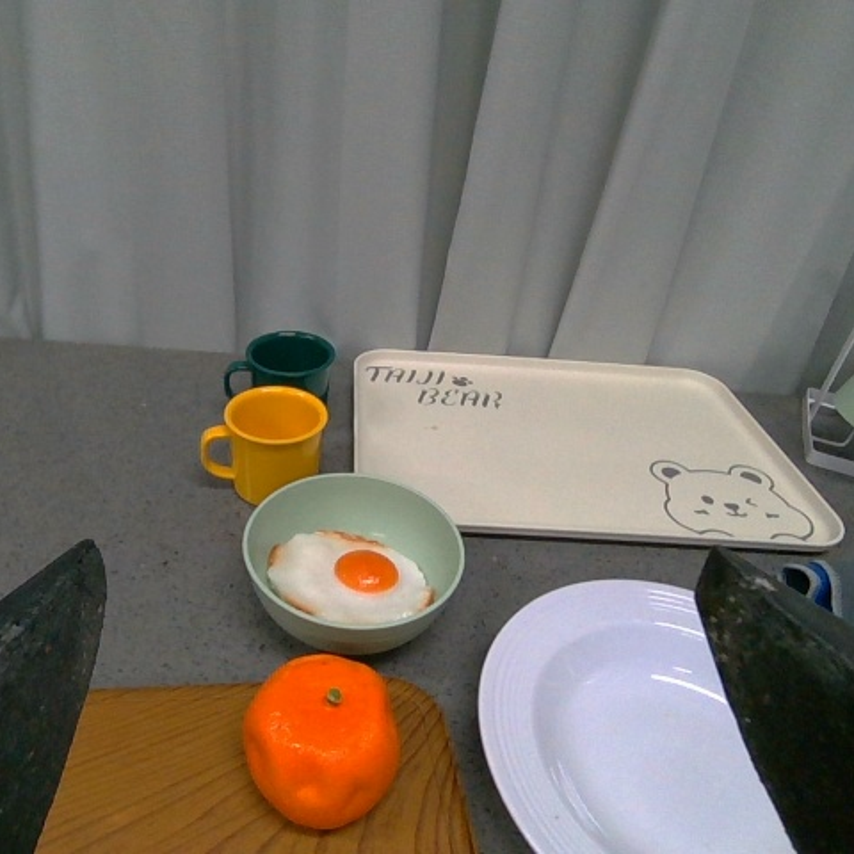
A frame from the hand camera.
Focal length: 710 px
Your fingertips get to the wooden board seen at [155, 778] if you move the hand 4 inches to the left, 10 inches down and 5 inches forward.
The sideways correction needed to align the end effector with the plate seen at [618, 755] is 6 inches to the right.
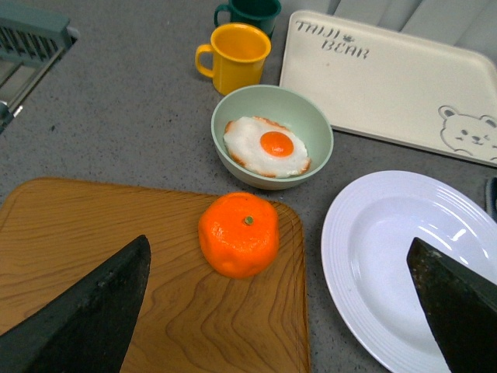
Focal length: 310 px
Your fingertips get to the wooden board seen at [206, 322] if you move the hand 2 inches to the left, 7 inches down and 4 inches forward.
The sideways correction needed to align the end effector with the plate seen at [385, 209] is 6 inches to the right.
